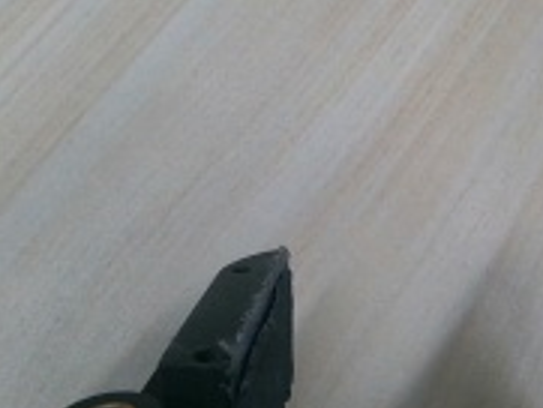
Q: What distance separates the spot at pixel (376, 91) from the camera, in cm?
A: Maybe 13.9 centimetres.
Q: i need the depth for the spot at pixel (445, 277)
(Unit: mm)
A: Around 122 millimetres.
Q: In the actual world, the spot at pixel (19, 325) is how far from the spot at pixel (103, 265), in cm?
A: roughly 1.7 centimetres
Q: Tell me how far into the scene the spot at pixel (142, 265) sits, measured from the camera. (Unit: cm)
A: That's 12.4 centimetres.
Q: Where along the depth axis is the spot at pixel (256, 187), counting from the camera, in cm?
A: About 13.0 centimetres from the camera.
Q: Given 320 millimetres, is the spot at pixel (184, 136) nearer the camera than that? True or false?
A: true
